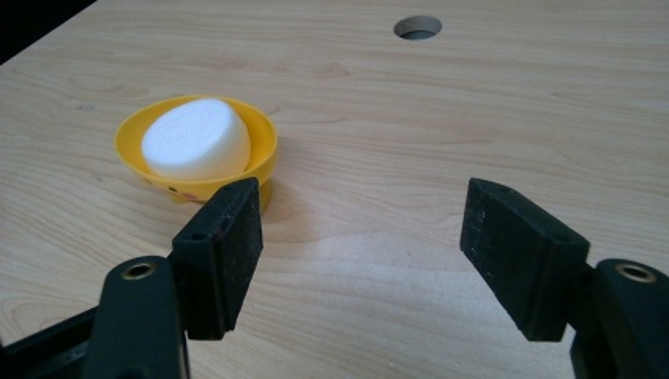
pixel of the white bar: <196, 138>
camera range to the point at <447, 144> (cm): 25.6
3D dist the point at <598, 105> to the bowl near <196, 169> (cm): 29.1
